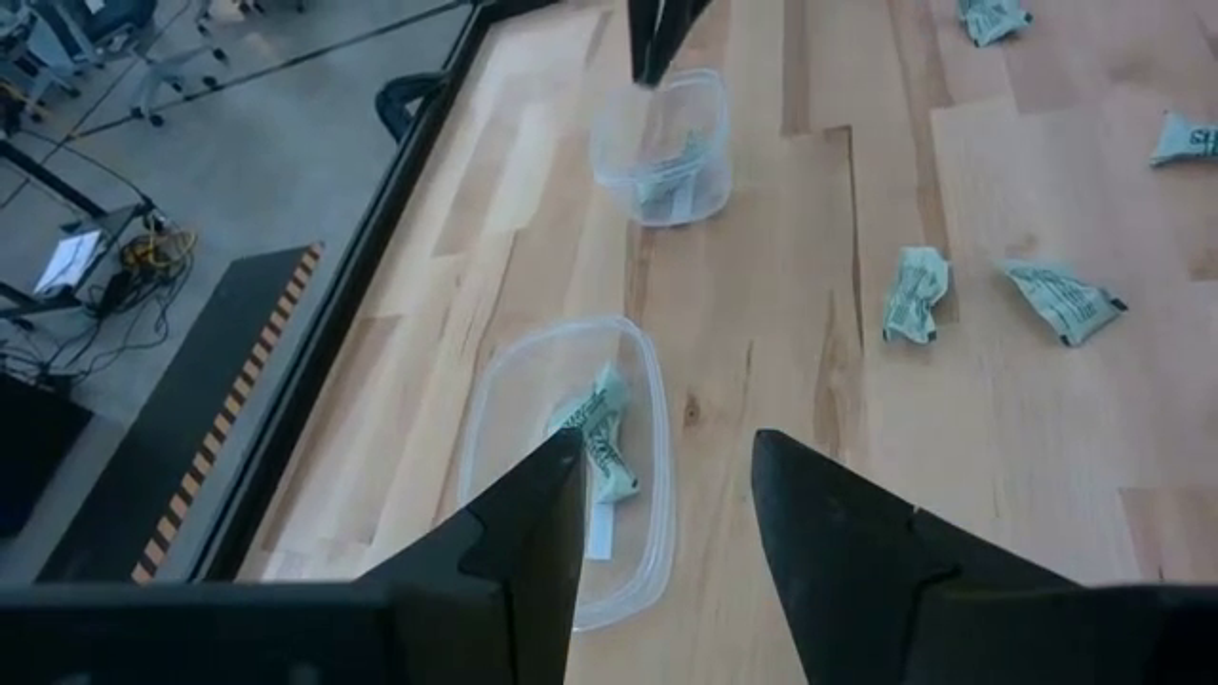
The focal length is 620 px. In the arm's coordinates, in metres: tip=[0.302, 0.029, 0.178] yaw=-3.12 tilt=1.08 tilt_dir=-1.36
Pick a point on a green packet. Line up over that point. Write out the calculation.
Green packet: pixel (1076, 305)
Spot straight below the gripper: (795, 673)
Gap right in the picture ≈ 0.145 m
Gap up in the picture ≈ 0.125 m
Picture right, in the arm's axes = (cos(yaw), sin(yaw)) = (cos(-3.12), sin(-3.12)) = (-1.000, -0.022)
Picture up, in the arm's axes = (-sin(yaw), cos(yaw)) = (0.022, -1.000)
Move = gap right × picture right + gap up × picture up = 0.145 × (-1.000, -0.022) + 0.125 × (0.022, -1.000) = (-0.142, -0.128) m
Goal = tip + move = (0.302, 0.029) + (-0.142, -0.128) = (0.160, -0.099) m
Distance to move = √((-0.142)² + (-0.128)²) = 0.191 m
Lined up already (within 0.02 m)? 0.191 ≥ 0.02, so no
